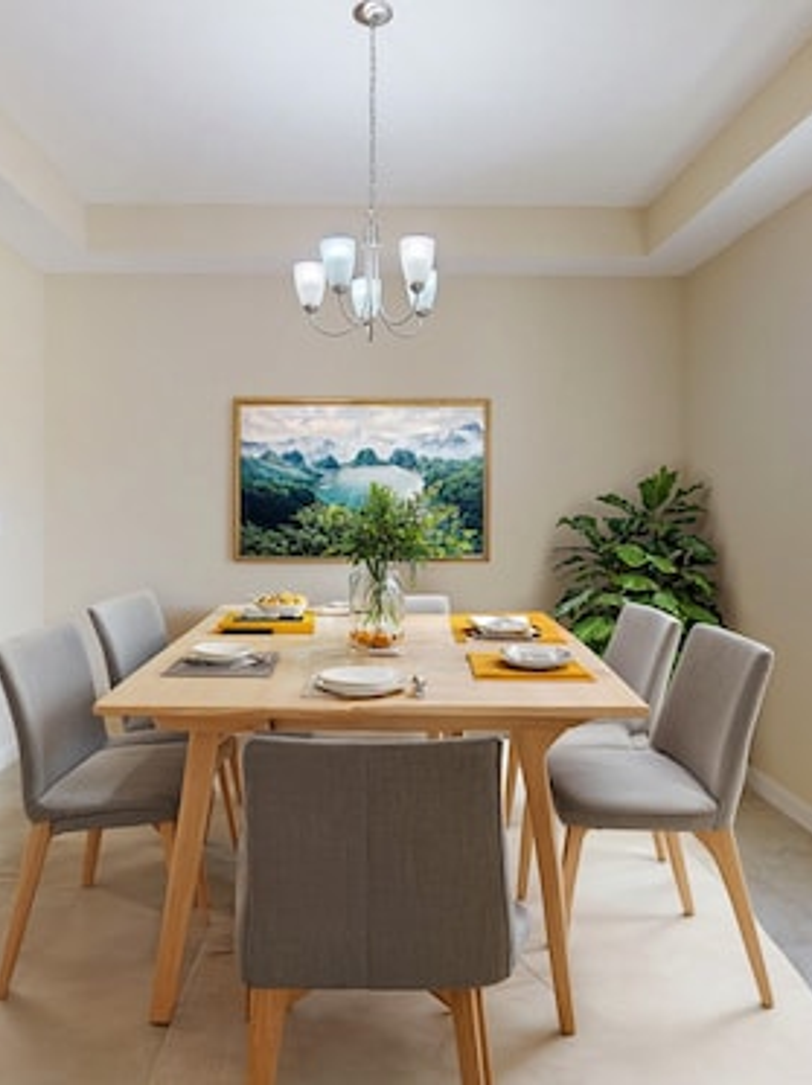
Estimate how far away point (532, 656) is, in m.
2.438
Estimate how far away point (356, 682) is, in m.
2.149
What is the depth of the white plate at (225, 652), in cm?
250.0
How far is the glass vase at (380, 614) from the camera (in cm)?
271.3
